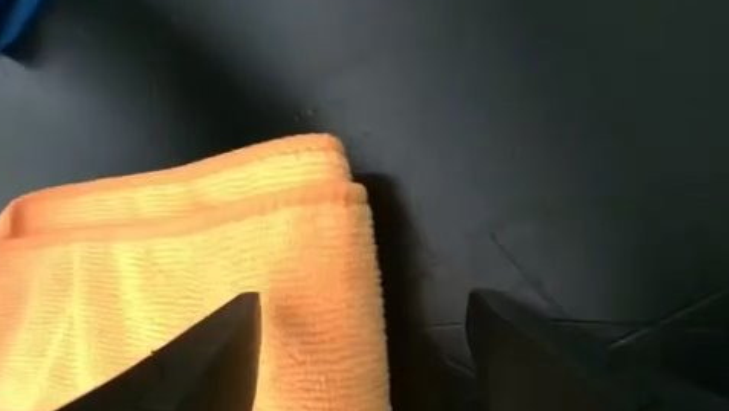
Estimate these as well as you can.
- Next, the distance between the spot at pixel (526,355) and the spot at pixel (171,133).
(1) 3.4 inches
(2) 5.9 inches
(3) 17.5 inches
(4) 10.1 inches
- (2) 5.9 inches
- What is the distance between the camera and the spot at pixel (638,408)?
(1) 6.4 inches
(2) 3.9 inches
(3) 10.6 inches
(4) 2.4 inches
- (4) 2.4 inches
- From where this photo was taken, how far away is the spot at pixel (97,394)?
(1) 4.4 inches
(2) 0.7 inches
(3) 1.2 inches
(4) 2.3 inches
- (4) 2.3 inches
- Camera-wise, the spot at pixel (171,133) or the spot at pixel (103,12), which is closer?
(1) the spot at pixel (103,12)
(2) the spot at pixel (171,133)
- (2) the spot at pixel (171,133)
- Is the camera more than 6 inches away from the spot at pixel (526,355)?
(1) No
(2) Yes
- (1) No
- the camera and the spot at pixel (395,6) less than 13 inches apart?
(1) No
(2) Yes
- (2) Yes
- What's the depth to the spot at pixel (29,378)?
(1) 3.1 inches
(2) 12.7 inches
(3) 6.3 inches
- (3) 6.3 inches
